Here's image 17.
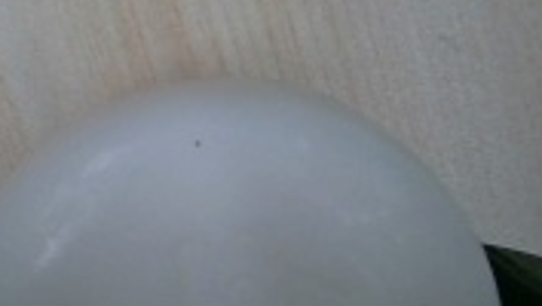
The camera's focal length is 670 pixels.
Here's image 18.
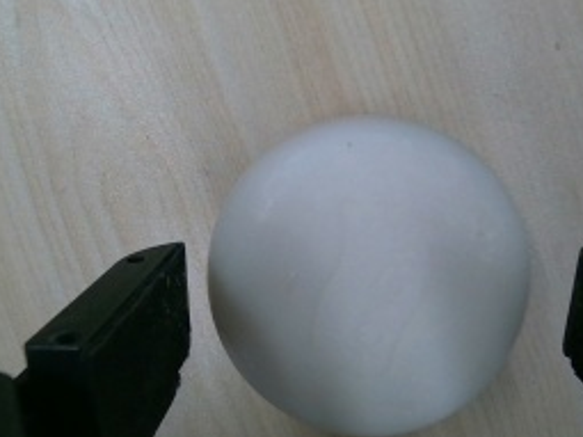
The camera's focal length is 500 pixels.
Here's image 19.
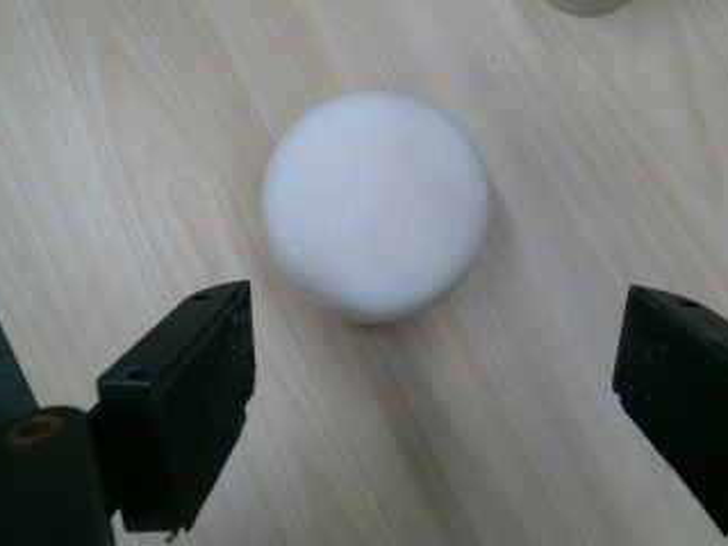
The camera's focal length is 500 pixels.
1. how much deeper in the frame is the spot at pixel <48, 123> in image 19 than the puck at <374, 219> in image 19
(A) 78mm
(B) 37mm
(B)
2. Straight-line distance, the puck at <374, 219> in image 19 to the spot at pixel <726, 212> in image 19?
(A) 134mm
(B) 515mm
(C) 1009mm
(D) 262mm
(A)
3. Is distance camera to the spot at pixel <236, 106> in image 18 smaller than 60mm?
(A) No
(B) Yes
(A)
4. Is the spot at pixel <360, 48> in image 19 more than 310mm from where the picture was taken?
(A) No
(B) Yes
(A)
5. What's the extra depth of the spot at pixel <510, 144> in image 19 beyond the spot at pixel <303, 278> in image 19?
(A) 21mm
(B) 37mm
(B)
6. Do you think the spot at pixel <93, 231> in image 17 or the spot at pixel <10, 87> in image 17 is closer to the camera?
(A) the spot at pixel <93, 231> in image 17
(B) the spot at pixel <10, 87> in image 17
(A)
